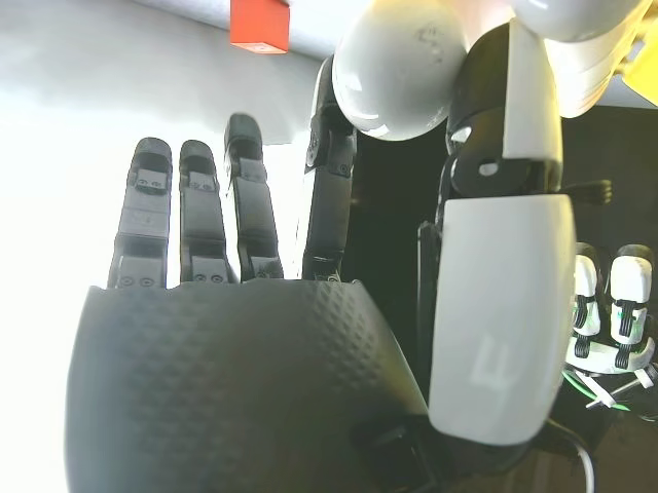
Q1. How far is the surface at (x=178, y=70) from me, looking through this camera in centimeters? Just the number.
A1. 34.5

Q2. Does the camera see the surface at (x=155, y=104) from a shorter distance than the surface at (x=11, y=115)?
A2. No

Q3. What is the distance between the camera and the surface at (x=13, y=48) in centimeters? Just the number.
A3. 24.5

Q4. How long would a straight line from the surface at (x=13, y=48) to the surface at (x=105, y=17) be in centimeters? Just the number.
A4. 7.9

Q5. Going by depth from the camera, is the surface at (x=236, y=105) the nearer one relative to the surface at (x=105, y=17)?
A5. No

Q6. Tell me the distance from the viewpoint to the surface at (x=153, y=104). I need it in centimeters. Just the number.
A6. 33.4

